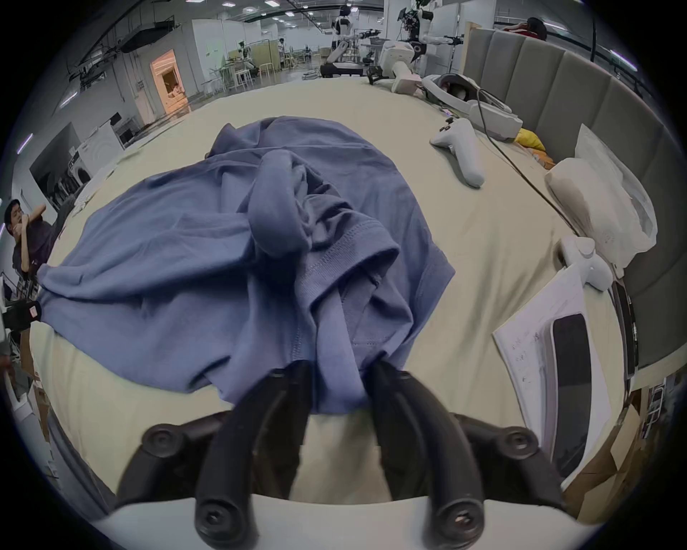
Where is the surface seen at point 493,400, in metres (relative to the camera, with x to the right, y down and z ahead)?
(0.097, 0.081, 0.092)

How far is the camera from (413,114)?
0.966 feet

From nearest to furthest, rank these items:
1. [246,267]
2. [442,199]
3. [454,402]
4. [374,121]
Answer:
[454,402]
[246,267]
[442,199]
[374,121]

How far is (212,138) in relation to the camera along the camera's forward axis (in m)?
0.26

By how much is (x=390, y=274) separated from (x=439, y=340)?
52 mm

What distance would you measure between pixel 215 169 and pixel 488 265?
0.27 metres

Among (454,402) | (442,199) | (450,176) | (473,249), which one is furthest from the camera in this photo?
(450,176)

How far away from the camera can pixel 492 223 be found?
0.530 feet

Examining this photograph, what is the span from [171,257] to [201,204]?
0.06 m

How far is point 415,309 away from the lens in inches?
4.56

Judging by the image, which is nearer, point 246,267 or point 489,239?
point 246,267

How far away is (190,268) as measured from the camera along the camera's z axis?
4.43 inches

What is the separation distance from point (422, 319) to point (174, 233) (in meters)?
0.19

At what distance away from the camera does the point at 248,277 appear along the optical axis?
0.12 meters

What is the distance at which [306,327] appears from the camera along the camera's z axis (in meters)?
0.11

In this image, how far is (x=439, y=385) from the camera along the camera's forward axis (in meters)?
0.10

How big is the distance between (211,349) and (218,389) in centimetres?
2.5

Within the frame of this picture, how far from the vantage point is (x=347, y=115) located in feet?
0.91

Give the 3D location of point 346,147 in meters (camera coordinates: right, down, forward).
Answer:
(0.003, -0.125, 0.174)

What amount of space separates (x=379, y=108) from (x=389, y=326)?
15.79 inches

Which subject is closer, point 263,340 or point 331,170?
point 263,340

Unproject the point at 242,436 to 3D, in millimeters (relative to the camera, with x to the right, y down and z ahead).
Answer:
(-33, 53, 47)

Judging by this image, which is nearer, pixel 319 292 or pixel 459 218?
pixel 319 292
